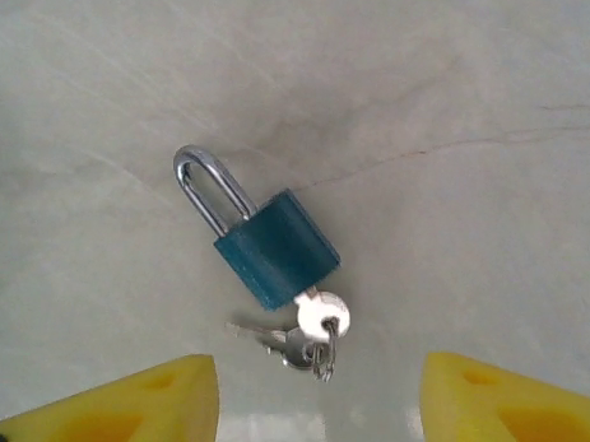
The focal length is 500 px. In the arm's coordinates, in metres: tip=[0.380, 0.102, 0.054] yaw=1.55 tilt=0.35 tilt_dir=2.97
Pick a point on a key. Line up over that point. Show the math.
Key: at (320, 307)
Where the gripper would land: (308, 303)
Error right in the image ≈ 0.003 m
Error up in the image ≈ -0.001 m
Image right, in the arm's axes = (cos(yaw), sin(yaw)) = (cos(1.55), sin(1.55)) = (0.021, 1.000)
Image up, in the arm's axes = (-sin(yaw), cos(yaw)) = (-1.000, 0.021)
Move = error right × image right + error up × image up = 0.003 × (0.021, 1.000) + (-0.001) × (-1.000, 0.021) = (0.001, 0.003) m
Target = tip + move = (0.380, 0.102) + (0.001, 0.003) = (0.381, 0.105) m
Distance to move = √(0.001² + 0.003²) = 0.003 m
Lined up before the move (within 0.02 m)? 0.003 < 0.02, so yes
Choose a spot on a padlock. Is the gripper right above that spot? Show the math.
Padlock: at (274, 247)
Where the gripper would land: (308, 303)
Error right in the image ≈ -0.008 m
Error up in the image ≈ 0.017 m
Image right, in the arm's axes = (cos(yaw), sin(yaw)) = (cos(1.55), sin(1.55)) = (0.021, 1.000)
Image up, in the arm's axes = (-sin(yaw), cos(yaw)) = (-1.000, 0.021)
Move = error right × image right + error up × image up = -0.008 × (0.021, 1.000) + 0.017 × (-1.000, 0.021) = (-0.017, -0.008) m
Target = tip + move = (0.380, 0.102) + (-0.017, -0.008) = (0.363, 0.094) m
Distance to move = √((-0.017)² + (-0.008)²) = 0.019 m
Lined up (within 0.02 m)? 0.019 < 0.02, so yes
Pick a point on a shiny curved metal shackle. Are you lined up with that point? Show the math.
Shiny curved metal shackle: at (190, 154)
Where the gripper would land: (308, 303)
Error right in the image ≈ -0.031 m
Error up in the image ≈ 0.040 m
Image right, in the arm's axes = (cos(yaw), sin(yaw)) = (cos(1.55), sin(1.55)) = (0.021, 1.000)
Image up, in the arm's axes = (-sin(yaw), cos(yaw)) = (-1.000, 0.021)
Move = error right × image right + error up × image up = -0.031 × (0.021, 1.000) + 0.040 × (-1.000, 0.021) = (-0.041, -0.030) m
Target = tip + move = (0.380, 0.102) + (-0.041, -0.030) = (0.339, 0.072) m
Distance to move = √((-0.041)² + (-0.030)²) = 0.051 m
Lined up (within 0.02 m)? 0.051 ≥ 0.02, so no
